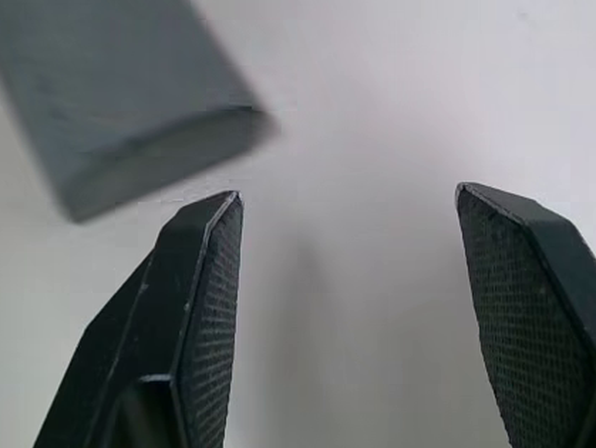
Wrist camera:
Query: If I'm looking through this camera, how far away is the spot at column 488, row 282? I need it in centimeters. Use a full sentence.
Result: The spot at column 488, row 282 has a depth from the camera of 8.7 cm.
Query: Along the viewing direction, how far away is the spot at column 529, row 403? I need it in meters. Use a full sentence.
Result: Seen from the camera, the spot at column 529, row 403 lies at a depth of 0.073 m.
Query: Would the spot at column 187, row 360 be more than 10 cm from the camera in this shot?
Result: nope
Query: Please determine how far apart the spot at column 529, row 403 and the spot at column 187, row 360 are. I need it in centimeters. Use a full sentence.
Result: The spot at column 529, row 403 and the spot at column 187, row 360 are 4.3 cm apart.
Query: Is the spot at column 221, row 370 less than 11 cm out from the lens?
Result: yep
